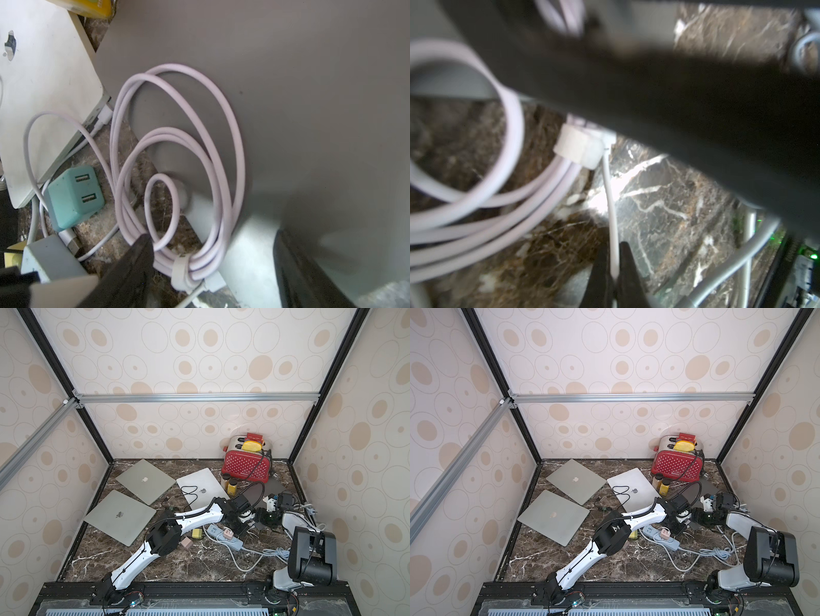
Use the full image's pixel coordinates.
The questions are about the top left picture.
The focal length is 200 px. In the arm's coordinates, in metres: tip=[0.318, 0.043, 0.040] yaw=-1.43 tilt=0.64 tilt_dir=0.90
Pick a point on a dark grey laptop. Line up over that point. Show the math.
Dark grey laptop: pixel (331, 75)
Where the gripper would land: (221, 237)
Offset right in the image ≈ 0.048 m
Offset up in the image ≈ 0.073 m
Image right, in the arm's axes = (cos(yaw), sin(yaw)) = (cos(-1.43), sin(-1.43)) = (0.140, -0.990)
Image up, in the arm's axes = (-sin(yaw), cos(yaw)) = (0.990, 0.140)
Move = offset right * image right + offset up * image up = 0.048 * (0.140, -0.990) + 0.073 * (0.990, 0.140) = (0.079, -0.037) m
Target = tip + move = (0.318, 0.043) + (0.079, -0.037) = (0.397, 0.006) m
Distance to move = sqrt(0.079^2 + (-0.037)^2) = 0.087 m
Already lined up (within 0.02 m)? 0.087 >= 0.02, so no
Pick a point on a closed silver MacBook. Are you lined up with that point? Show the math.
Closed silver MacBook: pixel (38, 90)
Where the gripper would land: (221, 237)
Offset right in the image ≈ -0.219 m
Offset up in the image ≈ 0.086 m
Image right, in the arm's axes = (cos(yaw), sin(yaw)) = (cos(-1.43), sin(-1.43)) = (0.140, -0.990)
Image up, in the arm's axes = (-sin(yaw), cos(yaw)) = (0.990, 0.140)
Move = offset right * image right + offset up * image up = -0.219 * (0.140, -0.990) + 0.086 * (0.990, 0.140) = (0.054, 0.229) m
Target = tip + move = (0.318, 0.043) + (0.054, 0.229) = (0.372, 0.272) m
Distance to move = sqrt(0.054^2 + 0.229^2) = 0.235 m
Lined up (within 0.02 m)? 0.235 >= 0.02, so no
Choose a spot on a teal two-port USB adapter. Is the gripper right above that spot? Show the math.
Teal two-port USB adapter: pixel (76, 199)
Where the gripper would land: (221, 237)
Offset right in the image ≈ -0.138 m
Offset up in the image ≈ -0.006 m, after correcting for the viewing angle (in raw pixels, the point is above the landing spot)
Image right, in the arm's axes = (cos(yaw), sin(yaw)) = (cos(-1.43), sin(-1.43)) = (0.140, -0.990)
Image up, in the arm's axes = (-sin(yaw), cos(yaw)) = (0.990, 0.140)
Move = offset right * image right + offset up * image up = -0.138 * (0.140, -0.990) + (-0.006) * (0.990, 0.140) = (-0.025, 0.136) m
Target = tip + move = (0.318, 0.043) + (-0.025, 0.136) = (0.293, 0.179) m
Distance to move = sqrt((-0.025)^2 + 0.136^2) = 0.138 m
Lined up (within 0.02 m)? 0.138 >= 0.02, so no
